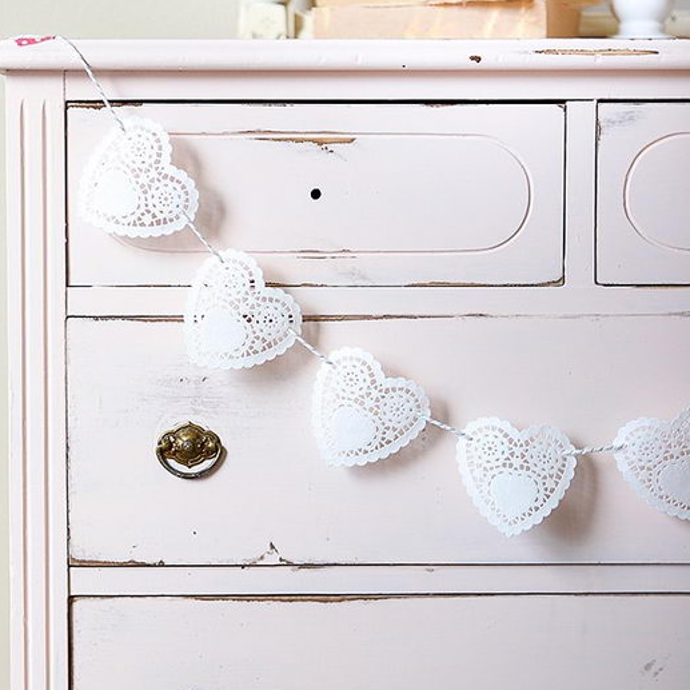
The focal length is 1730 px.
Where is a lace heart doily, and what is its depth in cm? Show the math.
Position in the image: (136, 184)
Opposite edges: (108, 134), (163, 235)
Apparent size = sqrt((163 - 108)^2 + (235 - 134)^2) = 115 px
Physical size: about 9.1 cm
Depth = focal length * physical size / apparent size = 1730 * 9.1 / 115 = 136.9 cm
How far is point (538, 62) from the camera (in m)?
1.362
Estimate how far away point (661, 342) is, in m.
1.396
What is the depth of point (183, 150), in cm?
138.2
